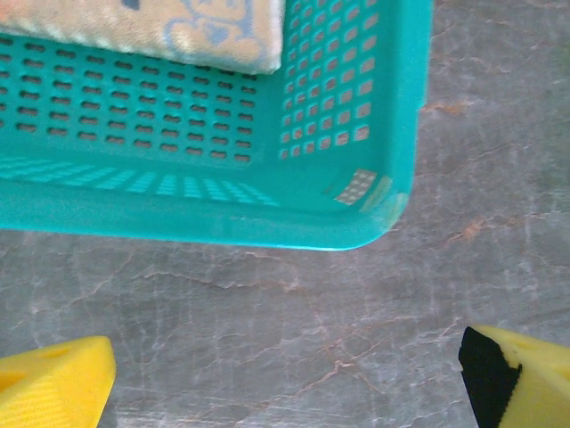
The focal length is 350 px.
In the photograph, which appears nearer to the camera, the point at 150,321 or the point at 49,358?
the point at 49,358

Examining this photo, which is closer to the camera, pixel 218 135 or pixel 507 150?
pixel 218 135

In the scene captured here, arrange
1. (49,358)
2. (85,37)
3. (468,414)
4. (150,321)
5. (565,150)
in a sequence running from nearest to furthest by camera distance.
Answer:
(49,358), (85,37), (150,321), (468,414), (565,150)

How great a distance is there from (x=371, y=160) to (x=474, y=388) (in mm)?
90

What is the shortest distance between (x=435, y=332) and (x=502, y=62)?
9.20 inches

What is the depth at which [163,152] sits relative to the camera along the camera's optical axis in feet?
0.698

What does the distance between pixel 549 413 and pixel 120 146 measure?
0.709ft

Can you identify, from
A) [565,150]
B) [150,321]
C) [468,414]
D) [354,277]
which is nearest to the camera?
[150,321]

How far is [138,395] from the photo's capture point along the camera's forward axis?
209mm

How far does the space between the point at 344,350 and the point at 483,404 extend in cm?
17.2

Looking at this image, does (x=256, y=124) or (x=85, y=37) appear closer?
(x=85, y=37)

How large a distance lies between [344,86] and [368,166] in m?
0.047

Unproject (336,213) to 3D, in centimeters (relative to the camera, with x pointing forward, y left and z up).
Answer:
(13.8, -2.2, 0.1)

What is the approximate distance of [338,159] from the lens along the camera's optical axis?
0.168 meters

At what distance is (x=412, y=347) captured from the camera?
0.265 metres

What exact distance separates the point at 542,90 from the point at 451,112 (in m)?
0.104

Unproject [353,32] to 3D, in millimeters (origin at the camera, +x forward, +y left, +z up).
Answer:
(169, -35, 88)

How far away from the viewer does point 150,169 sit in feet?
0.671

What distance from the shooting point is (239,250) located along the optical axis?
228 millimetres

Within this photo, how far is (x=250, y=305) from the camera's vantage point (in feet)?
0.754

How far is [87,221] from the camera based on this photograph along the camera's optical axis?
0.108 metres

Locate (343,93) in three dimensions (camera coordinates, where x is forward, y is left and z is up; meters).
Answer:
(0.170, -0.031, 0.059)

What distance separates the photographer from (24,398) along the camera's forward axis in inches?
2.49
